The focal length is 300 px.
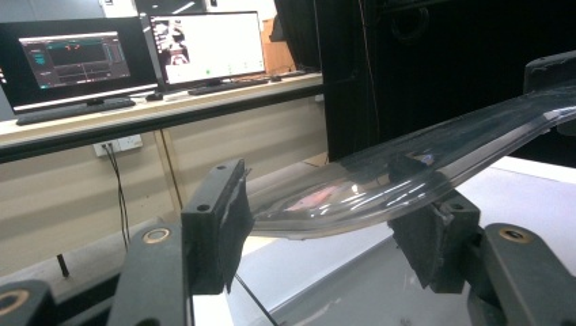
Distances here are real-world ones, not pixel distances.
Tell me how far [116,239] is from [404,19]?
73.31 inches

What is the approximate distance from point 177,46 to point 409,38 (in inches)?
44.96

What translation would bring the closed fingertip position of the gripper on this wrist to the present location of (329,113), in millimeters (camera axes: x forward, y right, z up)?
(1273, 188, 239)

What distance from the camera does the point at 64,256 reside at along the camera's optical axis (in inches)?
60.73

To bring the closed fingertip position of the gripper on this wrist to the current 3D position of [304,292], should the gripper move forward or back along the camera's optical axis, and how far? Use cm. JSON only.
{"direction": "forward", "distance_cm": 15.7}

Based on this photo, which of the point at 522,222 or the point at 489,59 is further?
the point at 489,59

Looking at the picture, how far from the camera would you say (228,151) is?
1.525m

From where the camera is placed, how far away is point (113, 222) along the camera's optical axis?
1.238m

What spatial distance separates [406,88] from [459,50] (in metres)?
0.287

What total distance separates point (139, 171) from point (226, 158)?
41.9 centimetres

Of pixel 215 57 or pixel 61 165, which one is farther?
pixel 215 57

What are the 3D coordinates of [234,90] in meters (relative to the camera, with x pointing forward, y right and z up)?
(1.452, -0.260, 0.358)

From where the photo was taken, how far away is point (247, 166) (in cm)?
161.1

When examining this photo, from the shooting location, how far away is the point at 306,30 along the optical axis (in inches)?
77.43

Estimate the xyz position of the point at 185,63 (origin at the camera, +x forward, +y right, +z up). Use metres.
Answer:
(1.569, -0.544, 0.533)

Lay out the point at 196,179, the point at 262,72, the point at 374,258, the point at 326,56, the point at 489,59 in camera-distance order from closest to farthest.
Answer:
1. the point at 374,258
2. the point at 489,59
3. the point at 326,56
4. the point at 196,179
5. the point at 262,72

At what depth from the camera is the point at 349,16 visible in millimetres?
1300

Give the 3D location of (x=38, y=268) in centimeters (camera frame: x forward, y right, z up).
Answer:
(146.5, -124.7, -53.0)

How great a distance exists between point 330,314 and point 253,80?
1.592 metres

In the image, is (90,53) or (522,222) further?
(90,53)

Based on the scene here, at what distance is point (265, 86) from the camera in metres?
1.459

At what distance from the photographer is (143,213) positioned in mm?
1311

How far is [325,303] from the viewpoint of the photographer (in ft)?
0.838

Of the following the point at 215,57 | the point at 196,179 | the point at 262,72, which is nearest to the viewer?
the point at 196,179

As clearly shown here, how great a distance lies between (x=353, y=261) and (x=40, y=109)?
1.593m

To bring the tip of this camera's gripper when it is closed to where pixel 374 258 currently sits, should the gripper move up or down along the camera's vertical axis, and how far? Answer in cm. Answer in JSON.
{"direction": "down", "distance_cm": 9.2}

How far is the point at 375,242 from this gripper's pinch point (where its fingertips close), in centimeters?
24.2
